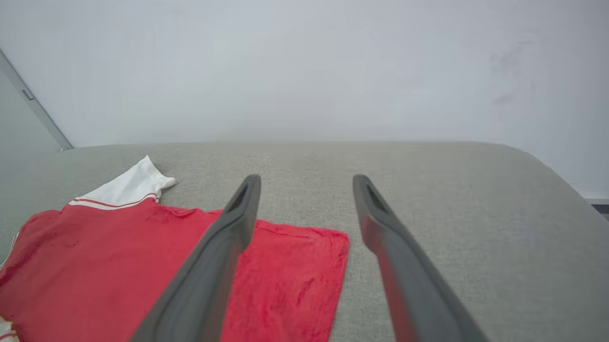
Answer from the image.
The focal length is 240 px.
Looking through the camera, the surface at column 354, row 233 is about 27 cm away.
As the crow flies, the surface at column 223, row 104 to the surface at column 354, row 233 is 54 cm.
The surface at column 286, row 167 has a depth from the camera of 40 cm.
The direct distance between the surface at column 515, row 276 and the surface at column 286, row 167 works out to 32 cm.
